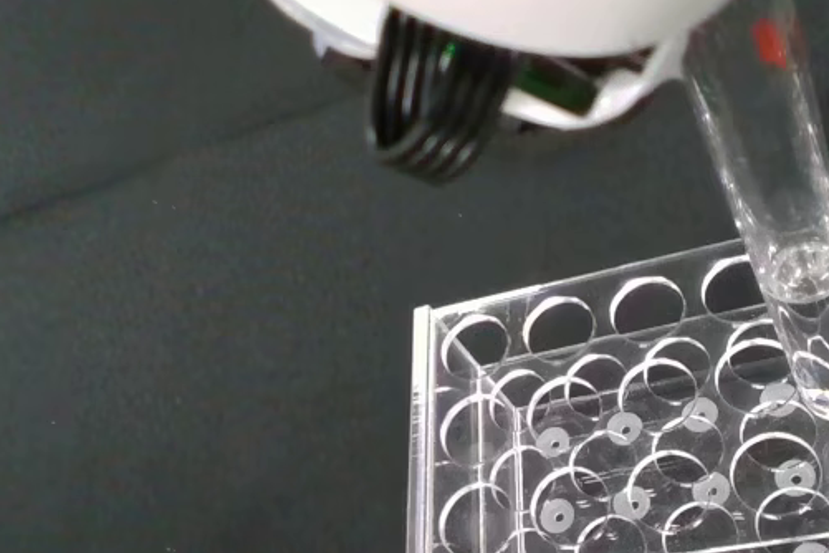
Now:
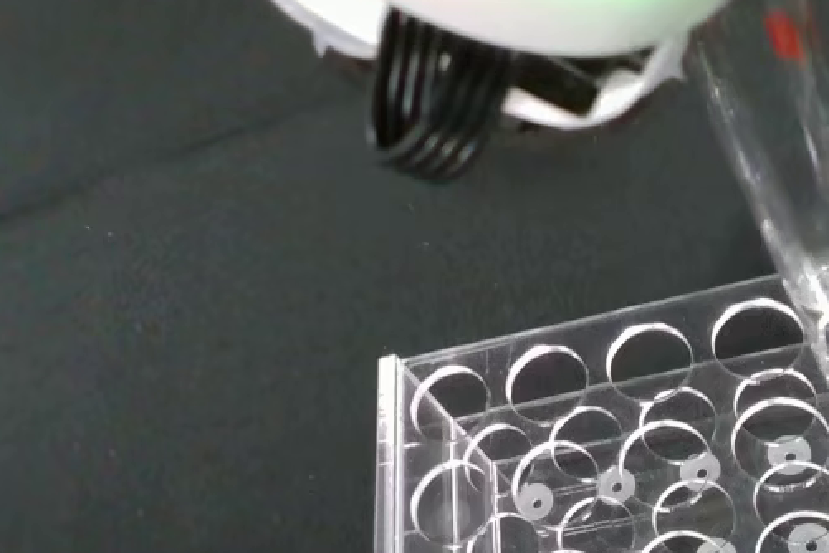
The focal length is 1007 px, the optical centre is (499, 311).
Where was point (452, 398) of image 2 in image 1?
[478, 345]
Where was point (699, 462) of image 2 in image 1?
[698, 407]
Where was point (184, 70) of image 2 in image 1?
[241, 58]
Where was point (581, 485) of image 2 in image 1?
[592, 425]
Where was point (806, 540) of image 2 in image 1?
[791, 473]
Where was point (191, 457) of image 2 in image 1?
[248, 406]
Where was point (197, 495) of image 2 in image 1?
[254, 439]
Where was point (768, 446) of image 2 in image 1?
[757, 388]
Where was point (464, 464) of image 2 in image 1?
[488, 399]
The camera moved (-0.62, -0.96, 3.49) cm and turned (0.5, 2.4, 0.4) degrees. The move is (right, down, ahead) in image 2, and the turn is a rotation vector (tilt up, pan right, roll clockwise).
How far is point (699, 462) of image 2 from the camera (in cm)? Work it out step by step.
In image 1: (698, 407)
Lens distortion: small
With the camera's turn undone = (698, 407) rotated by (-0.5, -2.4, -0.4) degrees = (655, 414)
Shift in y = 414 - 462 = -48 px
Pixels from centre = 414 - 311 = 103 px
Depth = (focal length * move down - pixels from centre * move ahead) / shift = (1007 * (-0.96) - 103 * 3.49) / (-48) = (-966.72 - 359.47) / (-48) = -1326.19 / (-48) = 27.6 cm
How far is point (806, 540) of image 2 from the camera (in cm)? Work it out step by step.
In image 1: (791, 473)
Lens distortion: small
With the camera's turn undone = (791, 473) rotated by (-0.5, -2.4, -0.4) degrees = (747, 478)
Shift in y = 478 - 540 = -62 px
Pixels from centre = 478 - 311 = 167 px
Depth = (focal length * move down - pixels from centre * move ahead) / shift = (1007 * (-0.96) - 167 * 3.49) / (-62) = (-966.72 - 582.83) / (-62) = -1549.55 / (-62) = 25.0 cm
